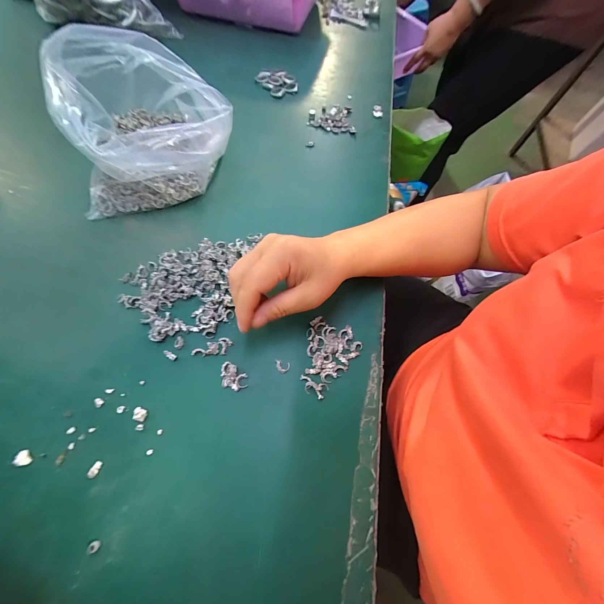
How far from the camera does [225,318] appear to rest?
0.914 ft

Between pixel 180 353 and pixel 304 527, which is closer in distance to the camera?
pixel 304 527

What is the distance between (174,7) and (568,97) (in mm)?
1820

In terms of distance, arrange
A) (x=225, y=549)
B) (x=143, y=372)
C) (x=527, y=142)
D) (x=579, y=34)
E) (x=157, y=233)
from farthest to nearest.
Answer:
(x=527, y=142) → (x=579, y=34) → (x=157, y=233) → (x=143, y=372) → (x=225, y=549)

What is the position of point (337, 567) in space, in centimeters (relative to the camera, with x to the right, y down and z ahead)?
(2.7, 20.0, 20.5)

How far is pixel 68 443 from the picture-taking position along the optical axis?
0.227 meters

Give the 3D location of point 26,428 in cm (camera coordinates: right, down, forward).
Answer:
(-23.4, 10.8, 23.1)

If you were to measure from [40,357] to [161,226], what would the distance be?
179 mm

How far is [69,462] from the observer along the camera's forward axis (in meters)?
0.221

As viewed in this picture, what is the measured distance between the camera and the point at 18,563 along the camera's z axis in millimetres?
193

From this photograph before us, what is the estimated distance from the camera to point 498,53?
67.6 cm

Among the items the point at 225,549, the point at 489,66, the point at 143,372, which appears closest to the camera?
the point at 225,549

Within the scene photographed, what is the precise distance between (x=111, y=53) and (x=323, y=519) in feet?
1.528

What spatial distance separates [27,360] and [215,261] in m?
0.195

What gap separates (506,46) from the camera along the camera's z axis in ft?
2.153

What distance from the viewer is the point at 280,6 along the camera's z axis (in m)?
0.458

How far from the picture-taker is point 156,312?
0.278 metres

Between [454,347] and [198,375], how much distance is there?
235 millimetres

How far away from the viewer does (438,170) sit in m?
0.910

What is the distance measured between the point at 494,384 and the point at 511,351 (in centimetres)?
2.7

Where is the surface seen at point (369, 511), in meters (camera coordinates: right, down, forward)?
(0.054, 0.168, 0.219)

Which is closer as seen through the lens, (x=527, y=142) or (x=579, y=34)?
(x=579, y=34)
